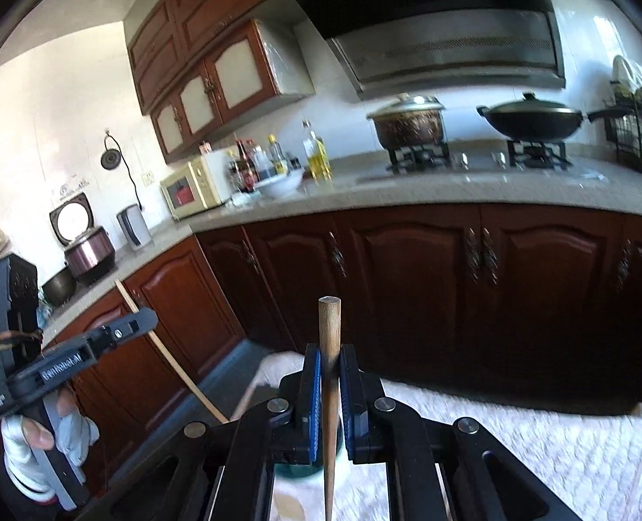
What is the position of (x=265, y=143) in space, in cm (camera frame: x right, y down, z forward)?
(-28.4, -61.0, 127.3)

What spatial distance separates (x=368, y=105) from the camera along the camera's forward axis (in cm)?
103.4

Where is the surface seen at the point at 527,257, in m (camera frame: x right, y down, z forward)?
(0.486, -0.020, 0.500)

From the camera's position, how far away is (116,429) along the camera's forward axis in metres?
0.78

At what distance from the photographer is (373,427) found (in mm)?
70

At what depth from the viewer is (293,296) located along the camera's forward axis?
3.400 ft

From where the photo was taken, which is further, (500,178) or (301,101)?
(301,101)

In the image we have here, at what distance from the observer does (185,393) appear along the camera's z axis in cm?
113.2

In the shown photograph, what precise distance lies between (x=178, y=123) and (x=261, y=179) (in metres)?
0.72

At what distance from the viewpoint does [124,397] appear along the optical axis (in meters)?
0.85

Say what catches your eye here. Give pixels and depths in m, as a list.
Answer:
- cup (295, 472): 0.252 m
- darker wooden chopstick (329, 337): 0.107 m

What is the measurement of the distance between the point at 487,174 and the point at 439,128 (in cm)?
26.1

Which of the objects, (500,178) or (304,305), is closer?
(500,178)

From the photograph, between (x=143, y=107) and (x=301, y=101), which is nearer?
(x=301, y=101)

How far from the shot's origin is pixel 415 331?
800 millimetres

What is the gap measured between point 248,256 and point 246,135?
2.790ft

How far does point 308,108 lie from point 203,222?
0.74 metres

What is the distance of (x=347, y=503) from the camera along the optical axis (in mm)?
261
